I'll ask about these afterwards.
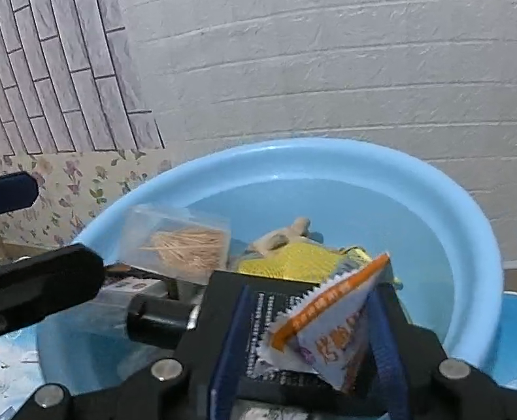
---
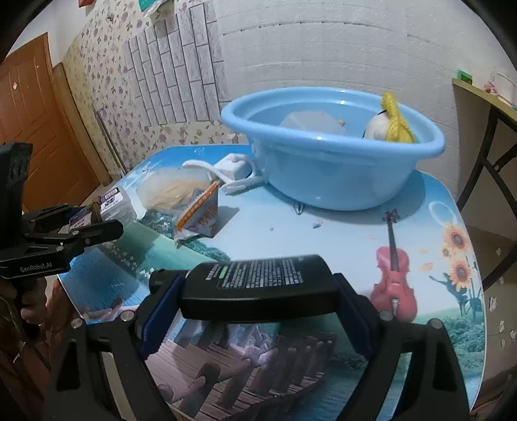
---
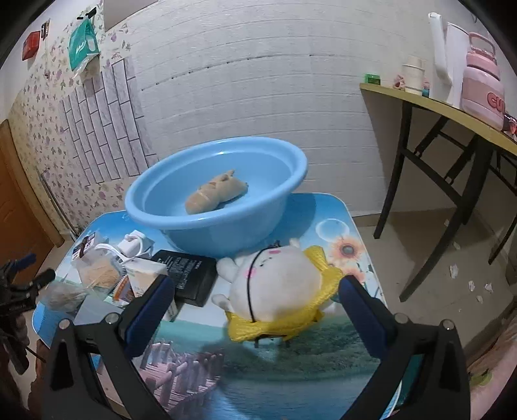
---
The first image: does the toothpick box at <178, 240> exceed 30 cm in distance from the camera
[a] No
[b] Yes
a

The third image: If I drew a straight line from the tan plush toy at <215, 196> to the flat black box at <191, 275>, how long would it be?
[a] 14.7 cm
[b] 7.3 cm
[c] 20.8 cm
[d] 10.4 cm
a

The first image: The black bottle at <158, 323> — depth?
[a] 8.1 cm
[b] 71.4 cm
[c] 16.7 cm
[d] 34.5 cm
c

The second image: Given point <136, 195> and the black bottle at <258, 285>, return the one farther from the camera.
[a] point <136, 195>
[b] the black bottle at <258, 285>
a

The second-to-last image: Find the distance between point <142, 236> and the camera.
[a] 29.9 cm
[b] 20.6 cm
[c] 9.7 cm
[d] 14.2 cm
b

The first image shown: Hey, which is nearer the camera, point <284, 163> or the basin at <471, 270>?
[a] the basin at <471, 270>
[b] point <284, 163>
a

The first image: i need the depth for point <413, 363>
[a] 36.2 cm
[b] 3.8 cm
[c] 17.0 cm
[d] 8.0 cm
d

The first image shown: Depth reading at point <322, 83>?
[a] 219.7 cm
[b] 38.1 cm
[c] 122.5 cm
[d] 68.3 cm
d

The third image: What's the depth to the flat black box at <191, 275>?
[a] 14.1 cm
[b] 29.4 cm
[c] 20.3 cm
c

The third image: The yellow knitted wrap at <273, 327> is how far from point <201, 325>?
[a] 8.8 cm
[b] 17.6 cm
a

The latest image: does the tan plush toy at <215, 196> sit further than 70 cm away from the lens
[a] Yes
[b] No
b

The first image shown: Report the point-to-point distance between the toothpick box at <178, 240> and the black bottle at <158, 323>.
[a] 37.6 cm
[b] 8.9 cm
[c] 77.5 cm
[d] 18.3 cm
b

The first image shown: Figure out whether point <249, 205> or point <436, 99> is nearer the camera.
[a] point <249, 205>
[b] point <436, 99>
a

